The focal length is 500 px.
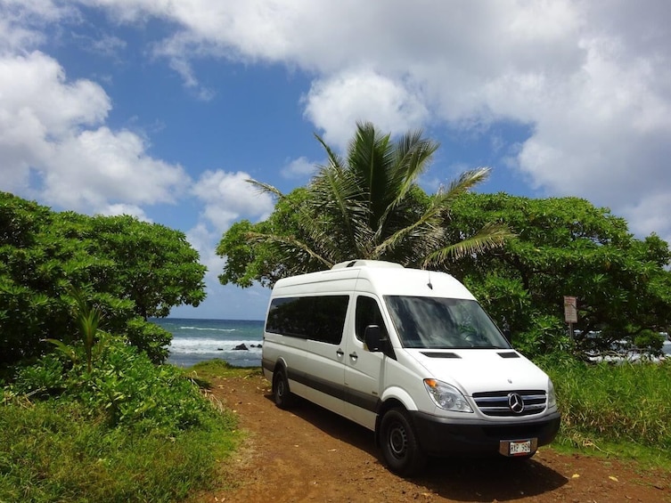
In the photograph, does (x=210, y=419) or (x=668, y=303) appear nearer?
(x=210, y=419)

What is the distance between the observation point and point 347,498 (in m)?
5.11

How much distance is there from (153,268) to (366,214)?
6035 mm

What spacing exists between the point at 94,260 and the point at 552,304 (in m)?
9.92

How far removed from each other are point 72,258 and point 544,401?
23.6ft

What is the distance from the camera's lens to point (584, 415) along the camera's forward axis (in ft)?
24.2

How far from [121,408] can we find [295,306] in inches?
155

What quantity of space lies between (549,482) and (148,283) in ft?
26.2

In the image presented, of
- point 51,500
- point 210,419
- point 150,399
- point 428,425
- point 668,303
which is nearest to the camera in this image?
point 51,500

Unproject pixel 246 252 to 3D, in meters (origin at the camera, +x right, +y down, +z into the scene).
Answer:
(-3.32, 0.03, 18.83)

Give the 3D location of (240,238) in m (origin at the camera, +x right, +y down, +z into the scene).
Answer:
(-3.62, -0.51, 19.17)

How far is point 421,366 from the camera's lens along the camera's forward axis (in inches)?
219

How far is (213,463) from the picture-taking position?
5.64 meters

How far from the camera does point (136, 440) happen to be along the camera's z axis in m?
5.64

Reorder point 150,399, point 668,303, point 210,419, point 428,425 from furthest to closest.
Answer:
point 668,303, point 210,419, point 150,399, point 428,425

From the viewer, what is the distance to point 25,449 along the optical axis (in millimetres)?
4875

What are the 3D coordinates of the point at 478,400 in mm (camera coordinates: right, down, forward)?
(1487, 1543, 5234)

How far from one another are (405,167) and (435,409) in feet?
32.5

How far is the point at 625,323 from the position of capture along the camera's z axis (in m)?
12.6

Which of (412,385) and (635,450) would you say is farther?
(635,450)

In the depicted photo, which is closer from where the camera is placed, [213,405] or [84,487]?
[84,487]

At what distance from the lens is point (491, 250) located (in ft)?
41.8

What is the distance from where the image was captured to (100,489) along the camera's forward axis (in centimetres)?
444
